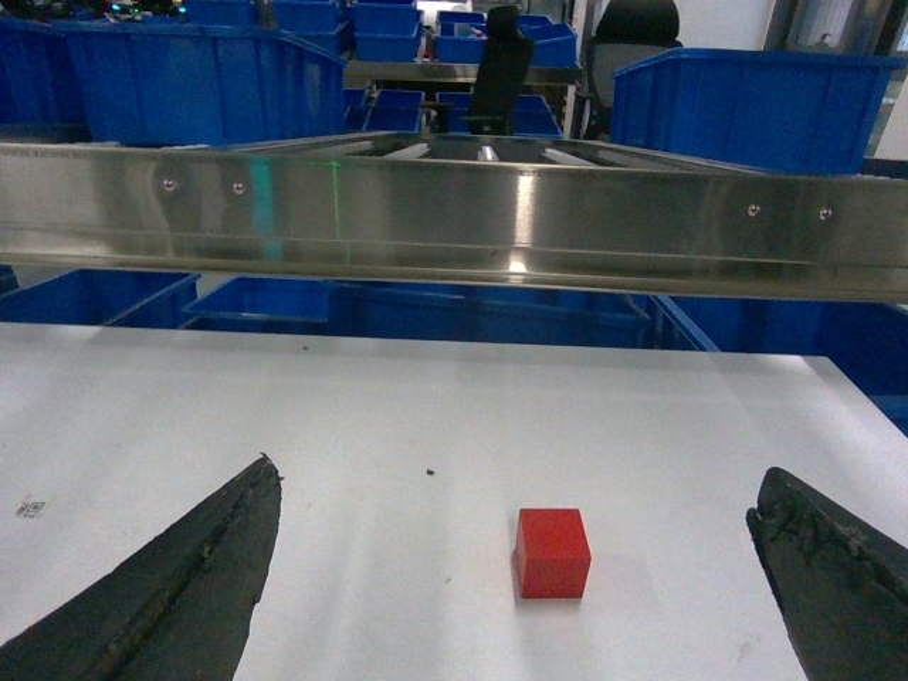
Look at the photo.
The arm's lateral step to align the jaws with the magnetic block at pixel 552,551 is 3 centimeters to the right.
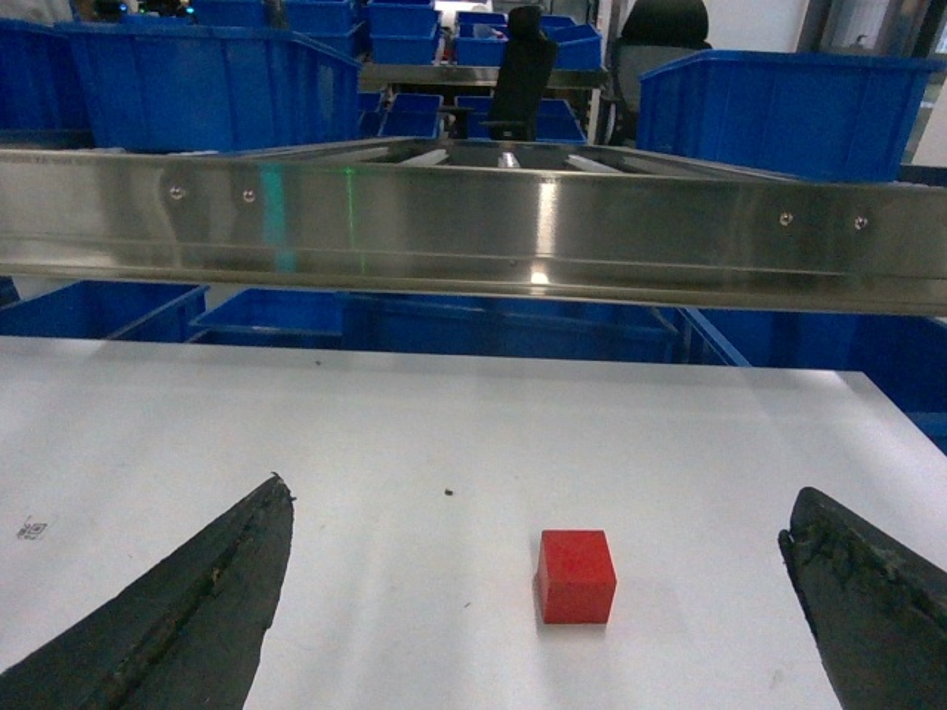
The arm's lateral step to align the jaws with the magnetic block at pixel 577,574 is 3 centimeters to the right.
